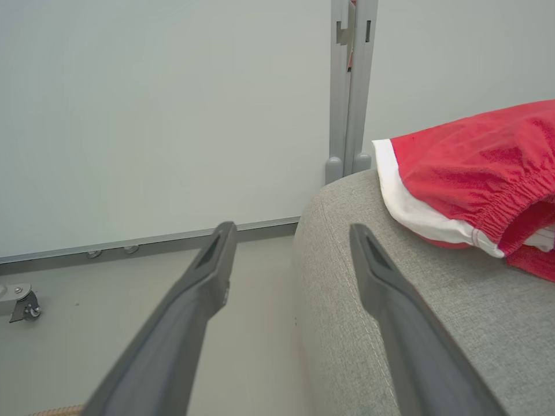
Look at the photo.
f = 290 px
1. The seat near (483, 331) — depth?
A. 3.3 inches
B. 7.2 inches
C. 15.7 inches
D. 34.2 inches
B
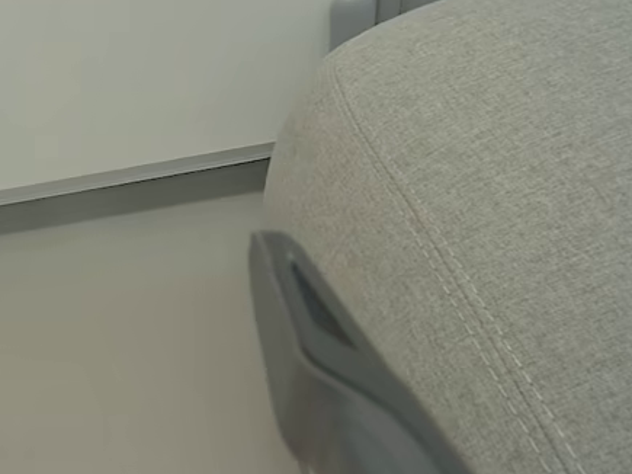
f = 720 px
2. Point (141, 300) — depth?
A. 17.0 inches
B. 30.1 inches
B
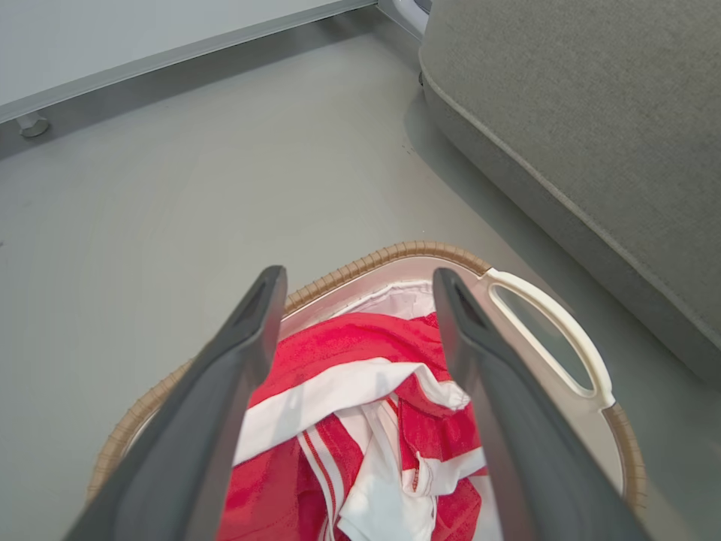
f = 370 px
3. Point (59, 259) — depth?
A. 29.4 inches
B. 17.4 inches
B
